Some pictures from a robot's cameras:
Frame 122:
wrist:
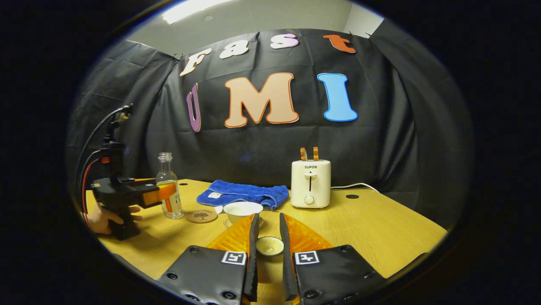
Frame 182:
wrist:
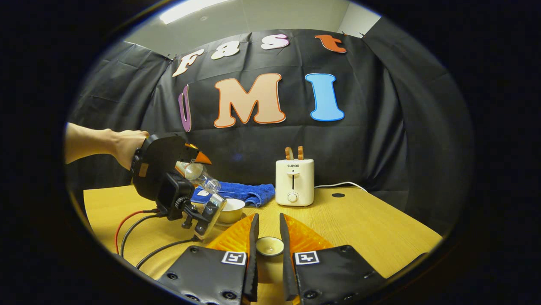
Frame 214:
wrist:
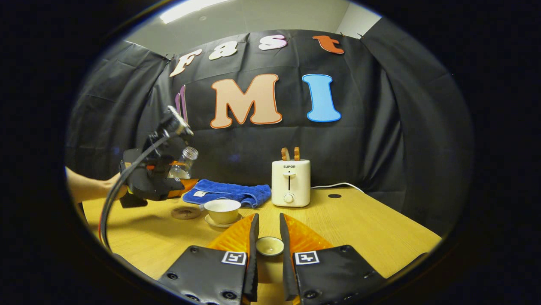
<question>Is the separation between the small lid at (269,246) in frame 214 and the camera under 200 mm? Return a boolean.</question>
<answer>true</answer>
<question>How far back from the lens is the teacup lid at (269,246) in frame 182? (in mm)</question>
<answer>92 mm</answer>
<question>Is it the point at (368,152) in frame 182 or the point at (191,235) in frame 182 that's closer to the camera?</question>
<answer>the point at (191,235) in frame 182</answer>
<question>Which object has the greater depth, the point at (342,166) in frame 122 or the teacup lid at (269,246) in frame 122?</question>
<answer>the point at (342,166) in frame 122</answer>
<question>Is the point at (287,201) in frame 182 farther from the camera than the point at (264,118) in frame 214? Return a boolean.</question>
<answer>false</answer>
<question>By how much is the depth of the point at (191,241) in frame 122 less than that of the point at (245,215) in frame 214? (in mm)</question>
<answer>162 mm</answer>
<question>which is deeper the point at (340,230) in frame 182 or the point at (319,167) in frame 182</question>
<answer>the point at (319,167) in frame 182</answer>
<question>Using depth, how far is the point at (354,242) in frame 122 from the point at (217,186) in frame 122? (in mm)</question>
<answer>553 mm</answer>
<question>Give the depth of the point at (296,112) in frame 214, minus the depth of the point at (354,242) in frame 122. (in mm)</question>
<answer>435 mm</answer>
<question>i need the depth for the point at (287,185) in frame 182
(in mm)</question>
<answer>407 mm</answer>
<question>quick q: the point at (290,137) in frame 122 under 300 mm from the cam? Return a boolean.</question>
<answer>false</answer>
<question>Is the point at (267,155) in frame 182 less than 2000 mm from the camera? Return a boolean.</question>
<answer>true</answer>
